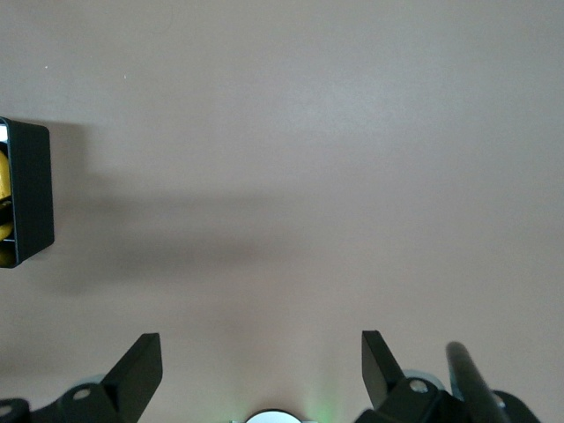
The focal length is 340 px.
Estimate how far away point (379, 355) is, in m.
0.126
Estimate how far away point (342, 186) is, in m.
0.617
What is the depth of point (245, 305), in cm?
67.0
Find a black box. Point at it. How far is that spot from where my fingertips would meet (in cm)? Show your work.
Where the fingertips would meet: at (261, 337), depth ~ 16.4 cm
Black box: at (26, 149), depth ~ 54.6 cm
Ahead = object depth - fingertip depth = 54.6 - 16.4 = 38.2 cm
Right of the fingertips ~ -40.6 cm
Down from the fingertips ~ -16.3 cm
Straight-line distance = sqrt(ahead**2 + right**2 + down**2) = sqrt(38.2**2 + (-40.6)**2 + (-16.3)**2) = 58.1 cm
